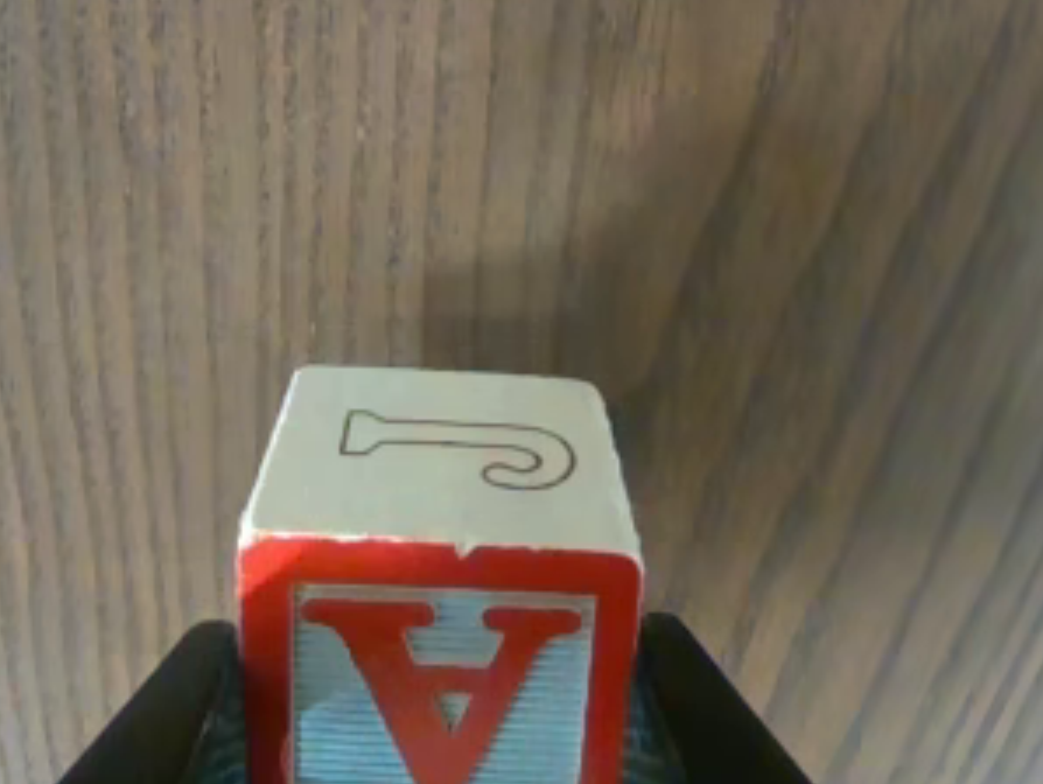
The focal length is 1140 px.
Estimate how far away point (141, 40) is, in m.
0.112
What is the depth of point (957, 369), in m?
0.152
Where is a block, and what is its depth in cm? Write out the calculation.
Position in the image: (439, 572)
Endpoints: (243, 603), (634, 626)
Size in the image = √((634 − 243)² + (626 − 603)²) = 392 px
Physical size ≈ 2.9 cm
Distance = focal length × physical size / size in the image = 1140 × 2.9 / 392 = 8.4 cm
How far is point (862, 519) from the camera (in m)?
0.164
